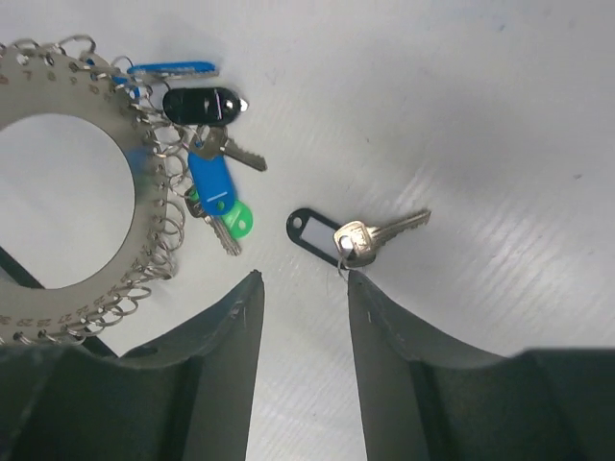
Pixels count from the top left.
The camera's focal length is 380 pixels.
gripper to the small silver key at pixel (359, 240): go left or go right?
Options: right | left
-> right
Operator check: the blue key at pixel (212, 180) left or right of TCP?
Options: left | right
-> left
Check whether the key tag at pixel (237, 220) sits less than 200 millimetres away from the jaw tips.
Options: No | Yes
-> Yes
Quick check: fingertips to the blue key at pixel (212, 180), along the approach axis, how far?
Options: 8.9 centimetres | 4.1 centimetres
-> 8.9 centimetres
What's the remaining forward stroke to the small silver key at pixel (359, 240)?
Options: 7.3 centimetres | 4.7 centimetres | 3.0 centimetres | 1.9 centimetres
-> 4.7 centimetres
